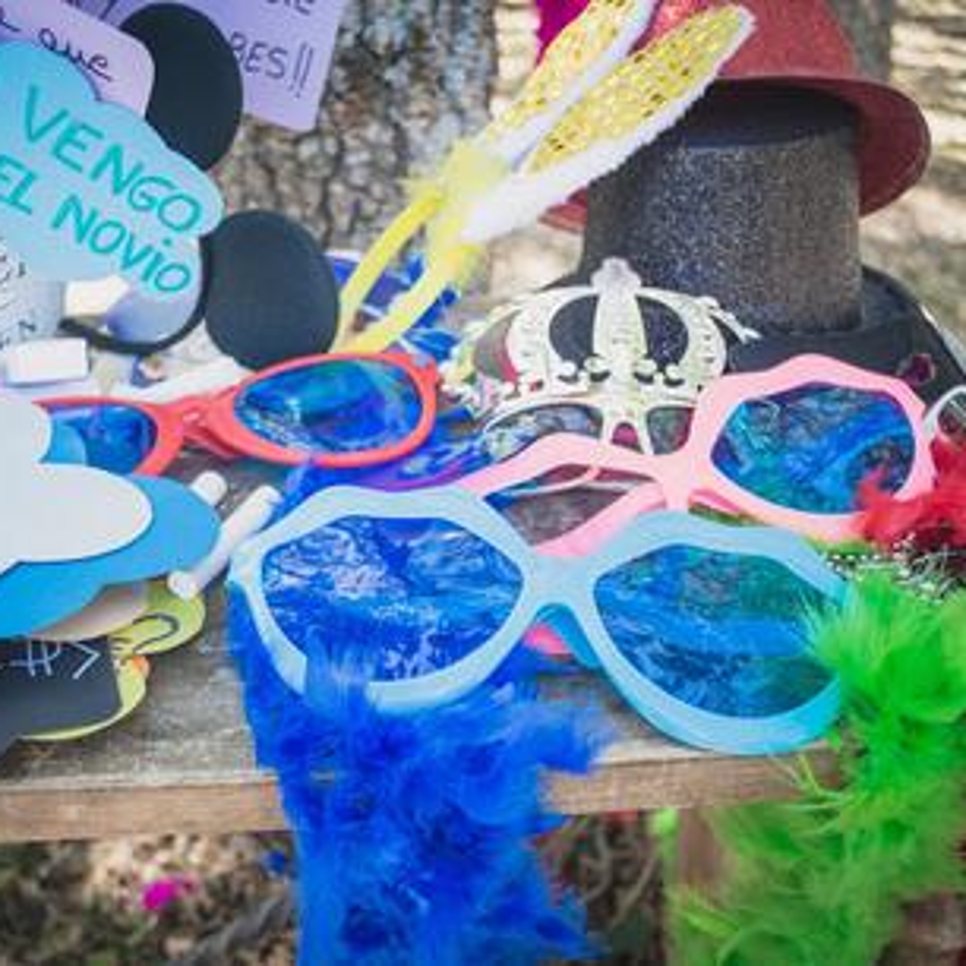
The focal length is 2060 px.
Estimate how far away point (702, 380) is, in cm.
103.7
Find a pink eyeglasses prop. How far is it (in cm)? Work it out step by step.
Location: (759, 453)
Opposite edges: (462, 484), (929, 434)
Apparent size = √((929 - 462)² + (484 - 434)²) = 470 px
Real size ≈ 22.8 cm
Distance = focal length · real size / apparent size = 2060 · 22.8 / 470 = 99.9 cm
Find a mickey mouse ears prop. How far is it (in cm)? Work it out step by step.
Location: (269, 292)
Opposite edges: (244, 213), (292, 358)
Apparent size = √((292 - 244)² + (358 - 213)²) = 153 px
Real size ≈ 8.2 cm
Distance = focal length · real size / apparent size = 2060 · 8.2 / 153 = 110.4 cm
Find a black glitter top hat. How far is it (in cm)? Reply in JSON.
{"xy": [765, 235], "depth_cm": 107.8}
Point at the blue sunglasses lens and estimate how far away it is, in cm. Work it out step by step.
Location: (389, 595)
Opposite edges: (263, 591), (519, 595)
Apparent size = √((519 - 263)² + (595 - 591)²) = 256 px
Real size ≈ 11.4 cm
Distance = focal length · real size / apparent size = 2060 · 11.4 / 256 = 91.7 cm
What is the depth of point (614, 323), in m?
1.052
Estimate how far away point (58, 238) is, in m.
1.022
